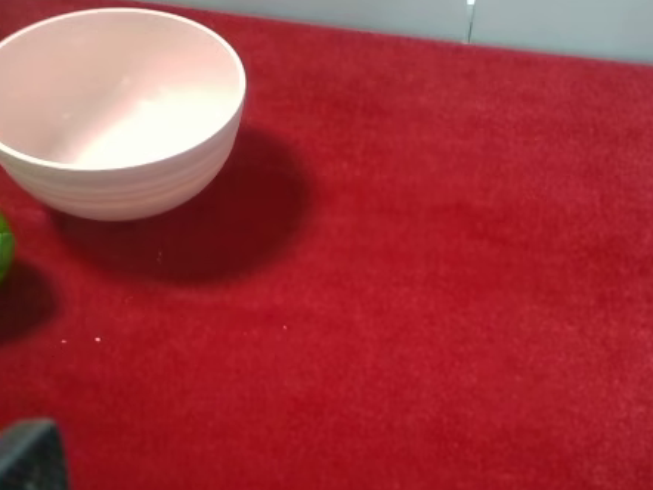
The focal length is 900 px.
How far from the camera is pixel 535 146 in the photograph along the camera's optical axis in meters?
0.584

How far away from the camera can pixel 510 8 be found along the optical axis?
0.673 metres

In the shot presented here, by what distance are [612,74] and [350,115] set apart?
19.7cm

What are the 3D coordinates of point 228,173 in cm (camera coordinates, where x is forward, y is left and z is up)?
(55.9, 6.0, 4.4)

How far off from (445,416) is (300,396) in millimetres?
72

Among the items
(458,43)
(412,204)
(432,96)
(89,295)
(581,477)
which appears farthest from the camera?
(458,43)

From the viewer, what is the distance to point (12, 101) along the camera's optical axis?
1.728 feet

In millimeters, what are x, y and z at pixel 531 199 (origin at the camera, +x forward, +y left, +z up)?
(548, -126, 28)

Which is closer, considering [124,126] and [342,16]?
[124,126]

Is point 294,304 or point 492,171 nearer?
point 294,304

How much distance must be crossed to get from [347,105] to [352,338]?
19.8 cm

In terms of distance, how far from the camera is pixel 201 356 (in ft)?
1.522

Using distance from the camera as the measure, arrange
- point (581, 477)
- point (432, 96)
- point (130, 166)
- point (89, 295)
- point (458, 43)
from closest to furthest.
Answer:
point (581, 477), point (130, 166), point (89, 295), point (432, 96), point (458, 43)

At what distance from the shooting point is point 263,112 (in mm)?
600

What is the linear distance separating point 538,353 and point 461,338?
0.041 m

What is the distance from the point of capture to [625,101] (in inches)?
24.38

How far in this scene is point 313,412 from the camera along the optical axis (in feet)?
1.447

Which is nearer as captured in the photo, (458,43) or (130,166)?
(130,166)

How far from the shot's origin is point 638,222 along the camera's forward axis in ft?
1.763

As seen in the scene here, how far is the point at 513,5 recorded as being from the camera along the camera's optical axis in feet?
2.198

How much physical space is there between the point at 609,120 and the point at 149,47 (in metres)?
0.304

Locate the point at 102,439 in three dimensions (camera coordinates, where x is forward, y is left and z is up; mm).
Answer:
(431, 104, -91)

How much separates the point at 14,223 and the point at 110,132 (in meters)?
0.084
